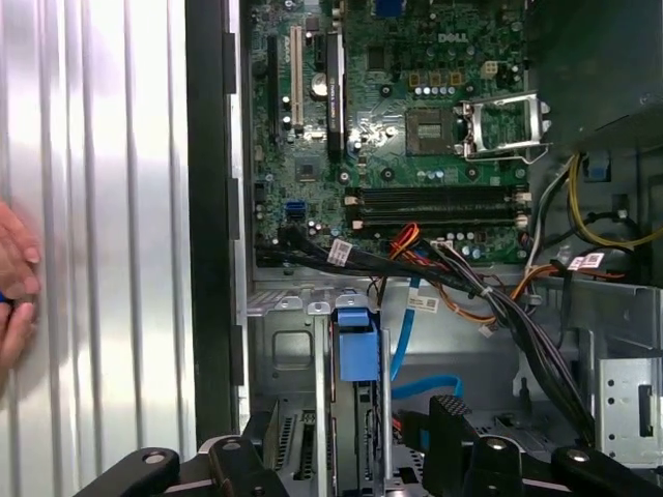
<question>I'd like the distance from the camera to the spot at <403, 82>.</question>
<answer>About 364 mm.</answer>
<question>Does the spot at <146, 88> fall at a range of less than 500 mm from the camera? Reply YES or NO.</question>
<answer>YES.</answer>
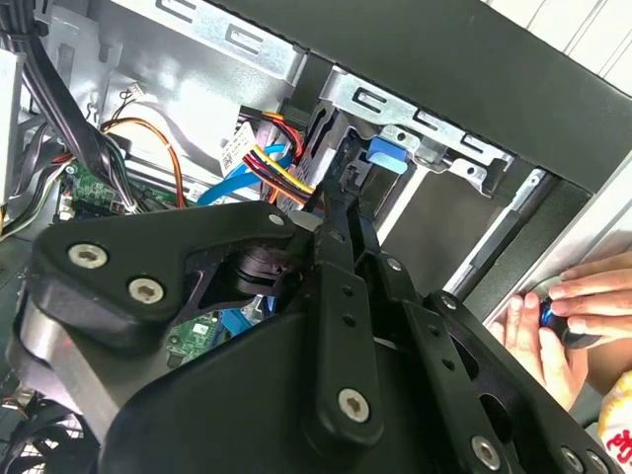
<question>I'd like the distance from the camera to the spot at <111, 407>.</question>
<answer>About 60 mm.</answer>
<question>Does the spot at <449, 228> fall at a range of less than 100 mm from the camera? Reply YES or NO.</question>
<answer>NO.</answer>
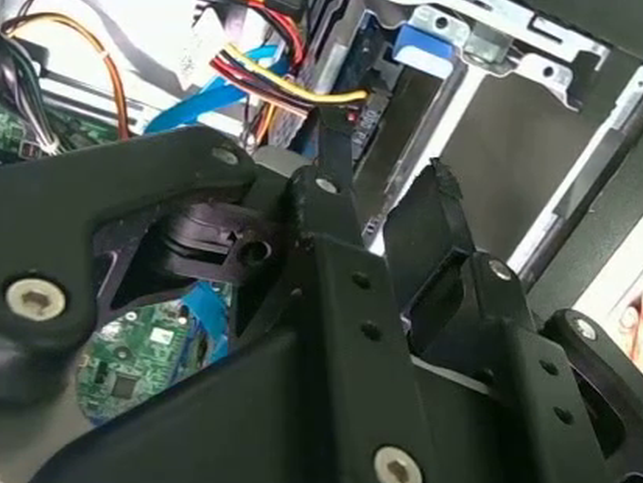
<question>I'd like the distance from the camera to the spot at <597, 412>.</question>
<answer>About 106 mm.</answer>
<question>Does the spot at <453, 368> fall at a range of less than 170 mm from the camera? Reply YES or NO.</question>
<answer>YES.</answer>
